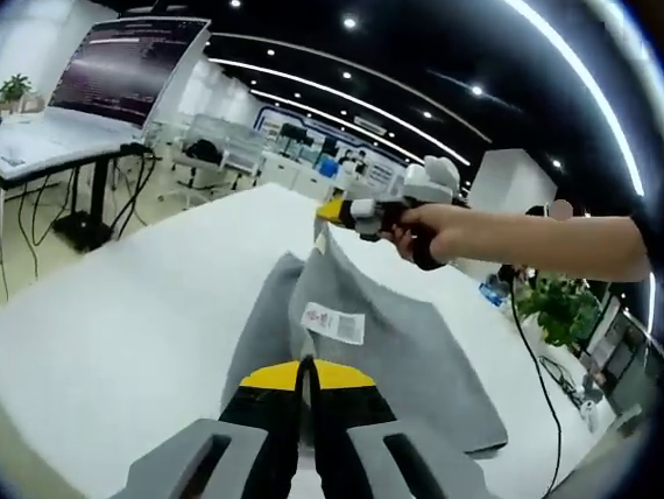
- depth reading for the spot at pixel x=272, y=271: 0.38m.
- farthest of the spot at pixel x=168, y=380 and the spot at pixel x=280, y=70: The spot at pixel x=280, y=70.
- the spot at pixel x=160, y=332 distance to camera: 0.18m.
